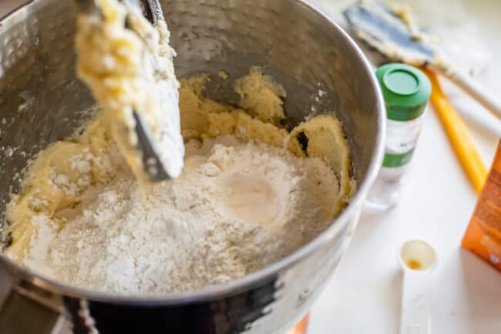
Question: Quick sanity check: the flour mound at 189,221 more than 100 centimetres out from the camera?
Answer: no

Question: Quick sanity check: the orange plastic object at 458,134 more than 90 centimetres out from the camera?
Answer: no

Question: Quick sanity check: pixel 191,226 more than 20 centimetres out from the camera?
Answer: yes

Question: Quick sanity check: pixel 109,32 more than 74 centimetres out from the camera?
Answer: no

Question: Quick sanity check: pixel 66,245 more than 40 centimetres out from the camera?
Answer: yes

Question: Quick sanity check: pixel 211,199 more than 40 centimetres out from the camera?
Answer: yes

